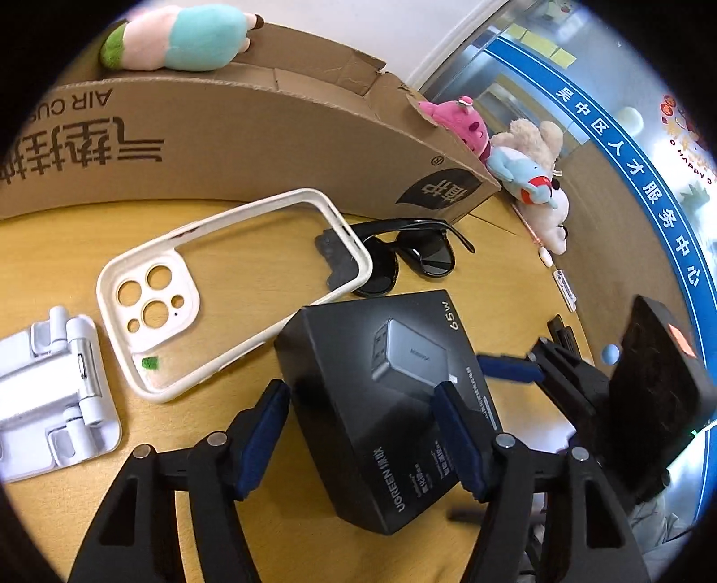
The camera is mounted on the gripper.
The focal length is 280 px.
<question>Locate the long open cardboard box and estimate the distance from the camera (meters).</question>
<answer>(x=251, y=148), 0.122 m</answer>
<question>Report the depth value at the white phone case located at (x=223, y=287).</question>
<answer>Around 0.136 m.</answer>
